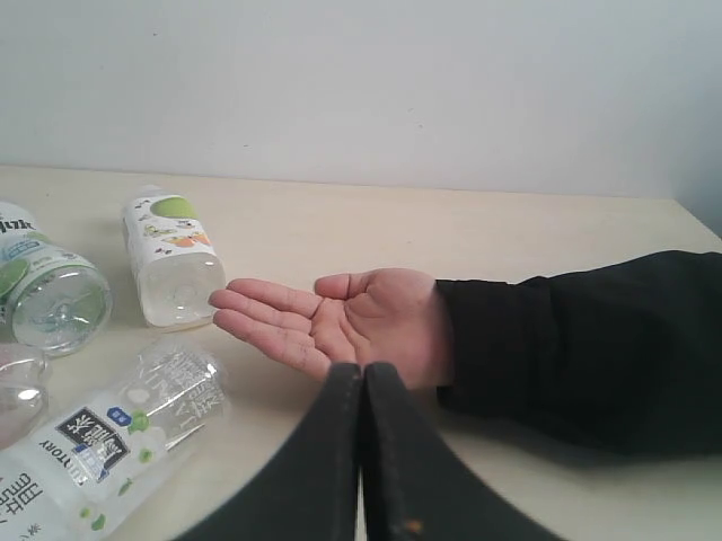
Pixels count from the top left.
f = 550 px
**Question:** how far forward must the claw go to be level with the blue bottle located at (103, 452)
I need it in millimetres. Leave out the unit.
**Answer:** 116

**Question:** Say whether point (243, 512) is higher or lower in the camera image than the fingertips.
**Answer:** lower

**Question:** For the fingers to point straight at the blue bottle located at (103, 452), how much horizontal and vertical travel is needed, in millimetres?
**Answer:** 120 left; 111 down

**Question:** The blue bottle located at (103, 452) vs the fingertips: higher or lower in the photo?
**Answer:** lower

